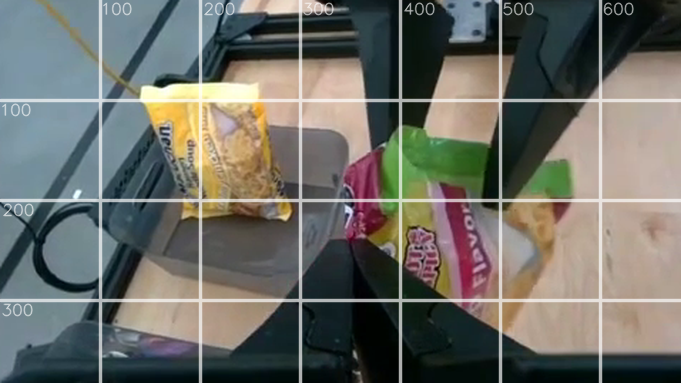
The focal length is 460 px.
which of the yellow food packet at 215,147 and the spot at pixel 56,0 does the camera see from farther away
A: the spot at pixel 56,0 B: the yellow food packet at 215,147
A
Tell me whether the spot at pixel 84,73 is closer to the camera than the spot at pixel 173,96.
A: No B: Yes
A
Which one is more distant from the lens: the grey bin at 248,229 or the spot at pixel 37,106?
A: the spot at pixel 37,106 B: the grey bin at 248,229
A
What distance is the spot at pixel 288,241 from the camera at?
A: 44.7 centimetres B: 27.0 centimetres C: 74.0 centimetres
A
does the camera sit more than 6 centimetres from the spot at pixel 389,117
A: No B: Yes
B
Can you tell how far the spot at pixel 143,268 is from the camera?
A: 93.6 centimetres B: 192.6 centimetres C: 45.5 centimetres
C
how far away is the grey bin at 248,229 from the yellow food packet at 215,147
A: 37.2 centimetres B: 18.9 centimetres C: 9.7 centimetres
C
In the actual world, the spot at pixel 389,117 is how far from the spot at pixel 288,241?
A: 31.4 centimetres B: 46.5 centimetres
A
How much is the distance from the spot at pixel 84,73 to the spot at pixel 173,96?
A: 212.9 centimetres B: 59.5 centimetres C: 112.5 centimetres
A
